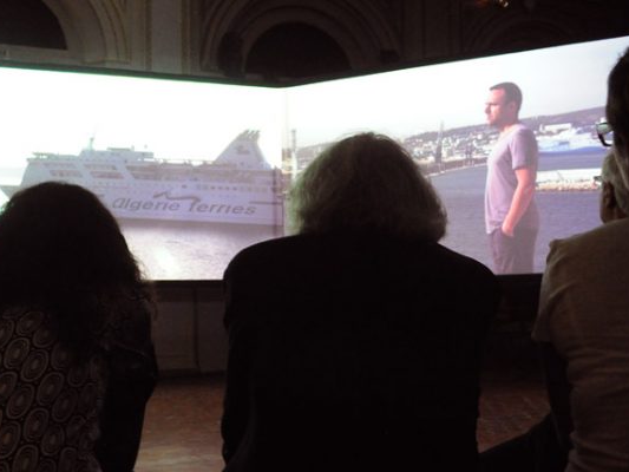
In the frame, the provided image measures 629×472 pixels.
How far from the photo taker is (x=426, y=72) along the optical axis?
6232mm

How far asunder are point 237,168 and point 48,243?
469 centimetres

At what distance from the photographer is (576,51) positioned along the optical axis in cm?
575

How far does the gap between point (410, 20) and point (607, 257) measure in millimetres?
6780

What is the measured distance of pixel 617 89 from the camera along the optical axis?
4.56ft

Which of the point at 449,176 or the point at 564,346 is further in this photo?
the point at 449,176

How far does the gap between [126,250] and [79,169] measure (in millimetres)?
4138

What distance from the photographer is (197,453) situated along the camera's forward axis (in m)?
4.02

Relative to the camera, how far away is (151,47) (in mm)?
6576

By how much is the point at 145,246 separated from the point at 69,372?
4451 millimetres

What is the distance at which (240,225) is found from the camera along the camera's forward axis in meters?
6.47

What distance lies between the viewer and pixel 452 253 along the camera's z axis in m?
1.71

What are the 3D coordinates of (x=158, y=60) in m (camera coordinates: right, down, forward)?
(-1.09, -1.22, 6.61)

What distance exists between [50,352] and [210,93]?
484 centimetres

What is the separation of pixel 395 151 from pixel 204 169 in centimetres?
458

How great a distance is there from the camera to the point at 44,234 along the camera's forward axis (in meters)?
1.79

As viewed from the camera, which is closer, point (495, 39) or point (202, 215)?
point (202, 215)

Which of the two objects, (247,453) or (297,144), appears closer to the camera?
(247,453)

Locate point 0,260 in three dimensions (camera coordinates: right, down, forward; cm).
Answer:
(-58, 4, 174)

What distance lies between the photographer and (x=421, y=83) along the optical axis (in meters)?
6.23

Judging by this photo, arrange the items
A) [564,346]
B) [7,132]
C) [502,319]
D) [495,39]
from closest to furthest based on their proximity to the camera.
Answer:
[564,346] → [7,132] → [502,319] → [495,39]

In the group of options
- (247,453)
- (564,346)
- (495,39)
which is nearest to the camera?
(564,346)

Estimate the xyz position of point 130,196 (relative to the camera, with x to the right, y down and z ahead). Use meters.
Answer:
(-1.18, -0.25, 6.05)
